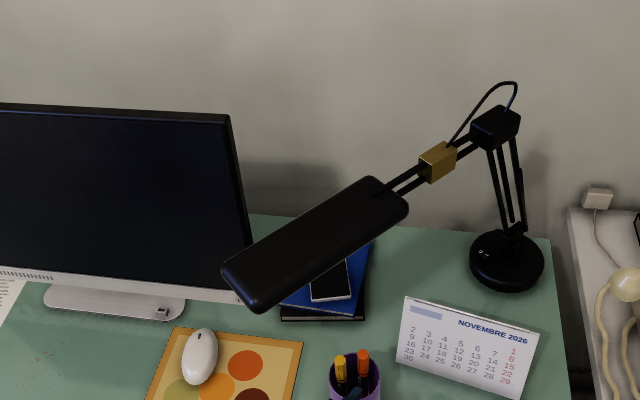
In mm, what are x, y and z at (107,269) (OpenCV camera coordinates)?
(-368, 120, 979)

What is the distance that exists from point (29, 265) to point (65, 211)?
0.19 m

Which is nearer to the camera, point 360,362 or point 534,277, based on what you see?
point 360,362

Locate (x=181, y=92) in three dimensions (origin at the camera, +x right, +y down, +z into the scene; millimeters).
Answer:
(-286, -222, 1168)

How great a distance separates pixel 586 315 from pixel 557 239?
0.29 m

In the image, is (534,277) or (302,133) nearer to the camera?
(534,277)

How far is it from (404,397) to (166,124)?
0.56m

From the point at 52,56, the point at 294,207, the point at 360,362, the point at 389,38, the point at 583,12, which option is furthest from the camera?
the point at 294,207

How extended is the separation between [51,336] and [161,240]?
32.3cm

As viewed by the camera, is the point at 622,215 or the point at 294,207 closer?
the point at 622,215

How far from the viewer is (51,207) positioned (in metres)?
0.90

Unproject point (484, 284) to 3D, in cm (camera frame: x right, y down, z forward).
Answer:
(30.1, 15.5, 103.4)

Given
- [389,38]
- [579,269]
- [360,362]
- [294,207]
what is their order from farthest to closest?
[294,207] > [579,269] > [389,38] > [360,362]

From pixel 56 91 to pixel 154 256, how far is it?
534mm

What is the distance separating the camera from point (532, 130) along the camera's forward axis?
1082mm

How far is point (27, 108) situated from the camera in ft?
2.57

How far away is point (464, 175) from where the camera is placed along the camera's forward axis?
1.19 meters

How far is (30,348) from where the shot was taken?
1.01m

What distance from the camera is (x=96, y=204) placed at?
875 millimetres

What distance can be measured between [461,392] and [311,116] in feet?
1.94

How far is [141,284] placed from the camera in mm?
986

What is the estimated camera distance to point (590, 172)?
1.13m

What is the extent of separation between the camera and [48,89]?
122.7 centimetres
